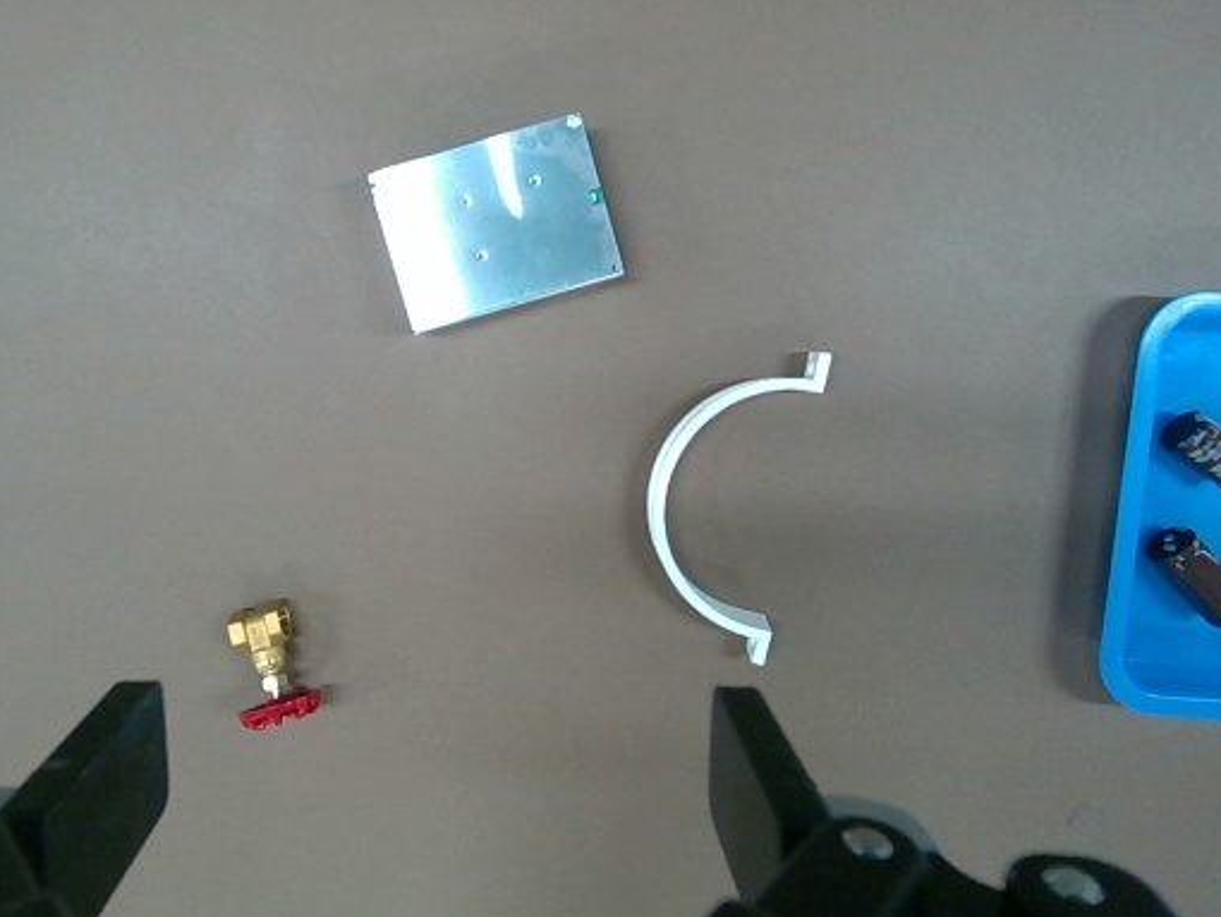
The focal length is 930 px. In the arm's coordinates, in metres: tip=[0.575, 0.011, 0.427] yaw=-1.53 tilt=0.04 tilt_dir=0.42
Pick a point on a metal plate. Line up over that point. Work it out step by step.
Metal plate: pixel (496, 221)
Where the gripper would land: (492, 450)
Gap right in the picture ~ 0.006 m
Gap up in the picture ~ 0.141 m
Picture right, in the arm's axes = (cos(yaw), sin(yaw)) = (cos(-1.53), sin(-1.53)) = (0.041, -0.999)
Picture up, in the arm's axes = (-sin(yaw), cos(yaw)) = (0.999, 0.041)
Move = gap right * picture right + gap up * picture up = 0.006 * (0.041, -0.999) + 0.141 * (0.999, 0.041) = (0.141, 0.000) m
New position = tip + move = (0.575, 0.011) + (0.141, 0.000) = (0.716, 0.011) m
Distance to move = sqrt(0.141**2 + 0.000**2) = 0.141 m
Lined up before moving (within 0.02 m)? 0.141 >= 0.02, so no
